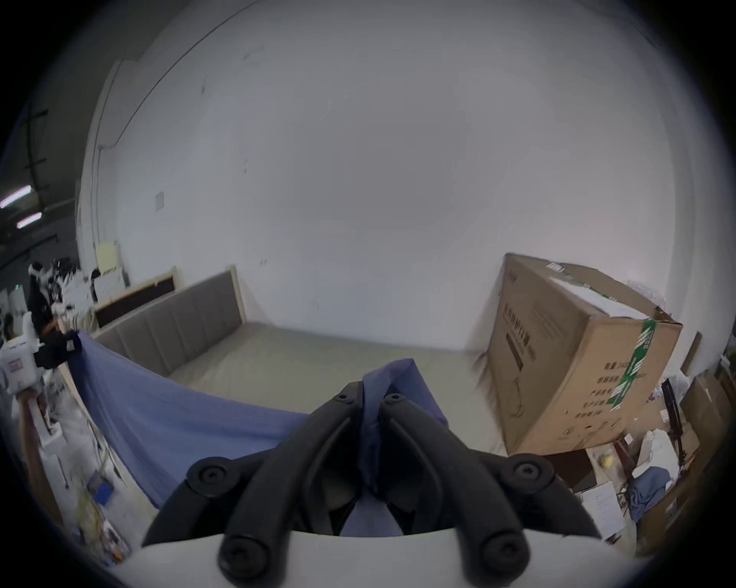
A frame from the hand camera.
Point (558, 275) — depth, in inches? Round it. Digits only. 21
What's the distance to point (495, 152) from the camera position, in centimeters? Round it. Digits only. 68
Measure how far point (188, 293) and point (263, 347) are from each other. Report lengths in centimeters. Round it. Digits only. 51
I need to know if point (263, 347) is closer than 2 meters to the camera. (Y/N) Y
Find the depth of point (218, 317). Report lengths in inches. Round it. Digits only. 44
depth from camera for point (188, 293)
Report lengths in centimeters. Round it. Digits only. 90
